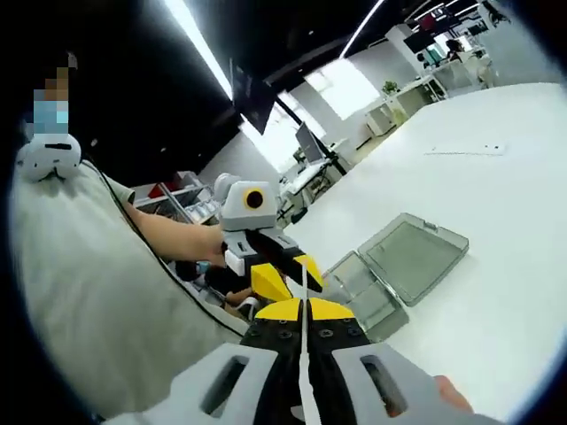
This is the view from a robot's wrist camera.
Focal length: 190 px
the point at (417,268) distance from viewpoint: 22 cm
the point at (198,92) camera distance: 238 cm
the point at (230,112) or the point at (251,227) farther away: the point at (230,112)
